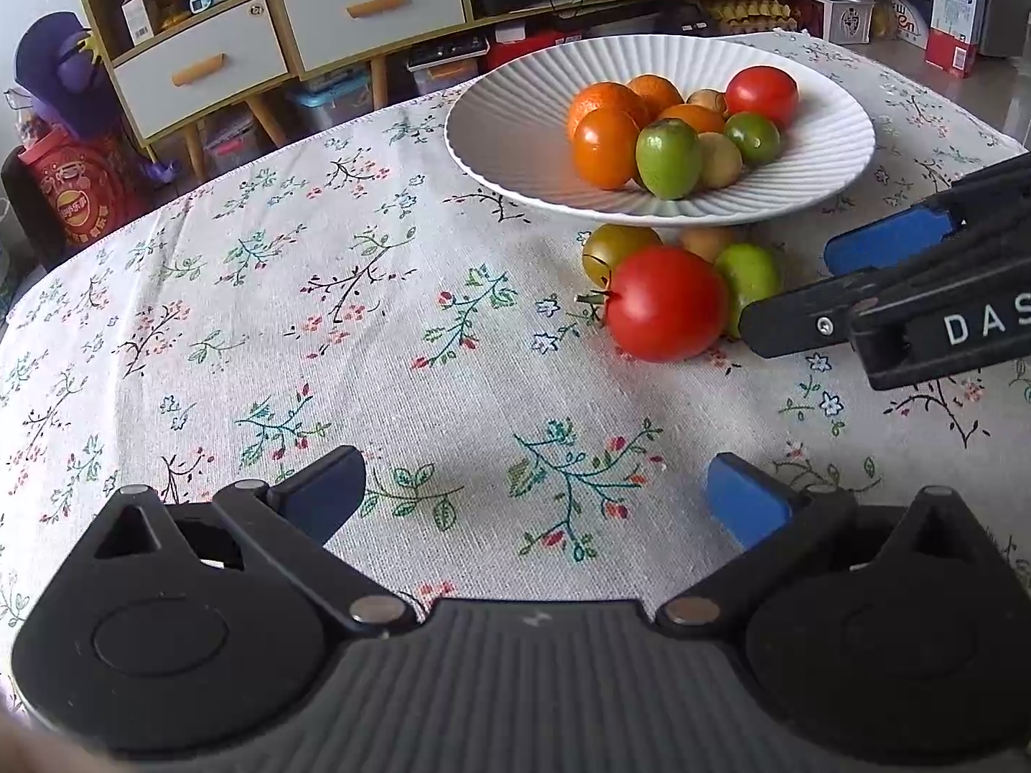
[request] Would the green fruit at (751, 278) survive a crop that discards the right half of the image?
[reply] no
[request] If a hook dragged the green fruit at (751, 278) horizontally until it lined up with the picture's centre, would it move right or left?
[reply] left
